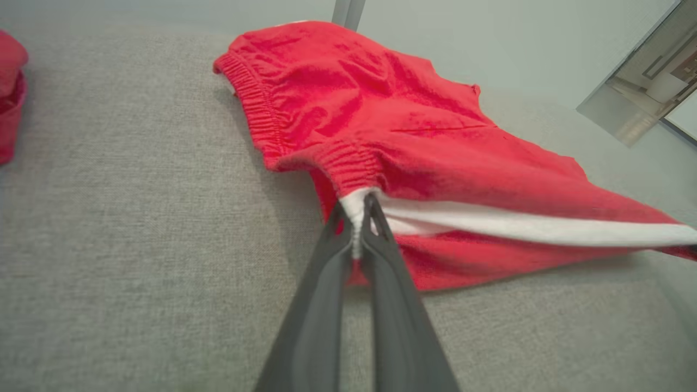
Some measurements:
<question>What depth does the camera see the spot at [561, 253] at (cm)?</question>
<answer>That's 16.6 cm.</answer>
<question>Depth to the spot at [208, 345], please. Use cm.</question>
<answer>Looks like 9.9 cm.</answer>
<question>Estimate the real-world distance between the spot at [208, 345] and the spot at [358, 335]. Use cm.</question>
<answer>Around 6.0 cm, point to point.</answer>
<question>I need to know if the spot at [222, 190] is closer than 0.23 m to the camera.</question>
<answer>Yes.</answer>
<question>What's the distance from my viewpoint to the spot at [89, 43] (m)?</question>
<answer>It's 0.197 m away.</answer>
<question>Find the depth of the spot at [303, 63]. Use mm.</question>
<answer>Looks like 193 mm.</answer>
